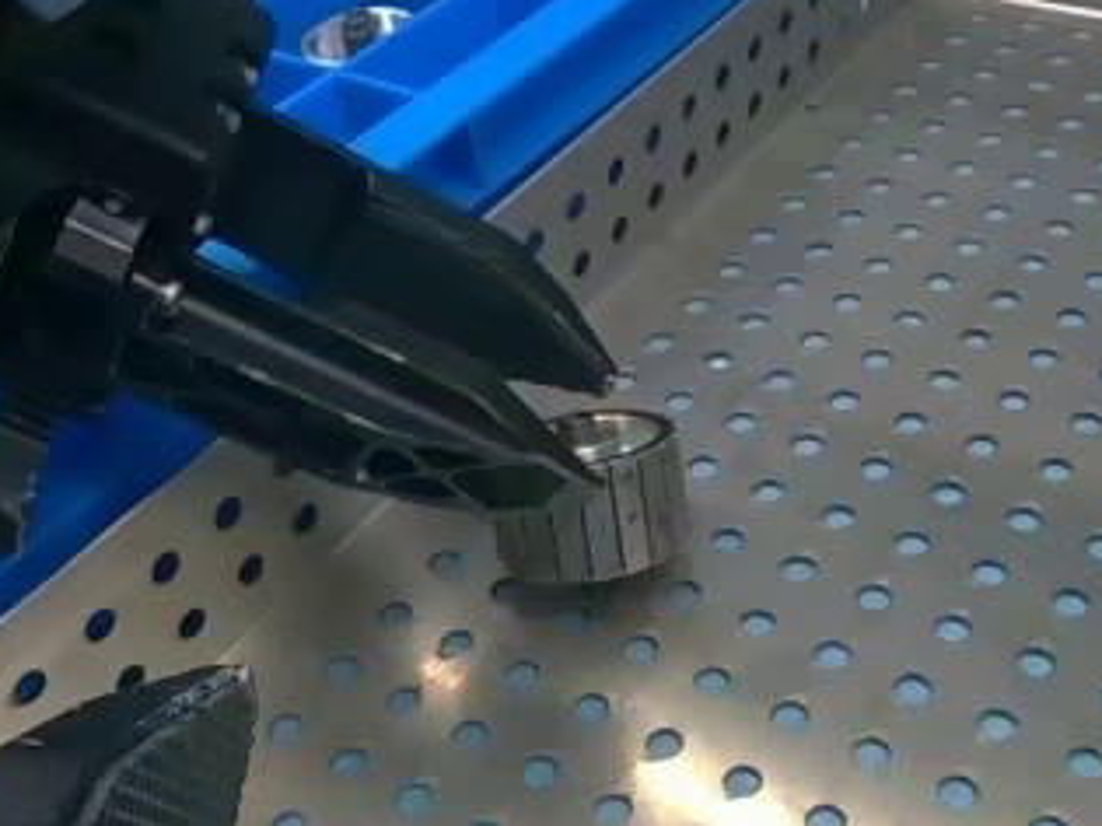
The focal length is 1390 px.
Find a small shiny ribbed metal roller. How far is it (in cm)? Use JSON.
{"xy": [617, 533], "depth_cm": 24.6}
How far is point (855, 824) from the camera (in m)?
0.223
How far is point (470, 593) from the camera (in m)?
0.267
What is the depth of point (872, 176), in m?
0.357
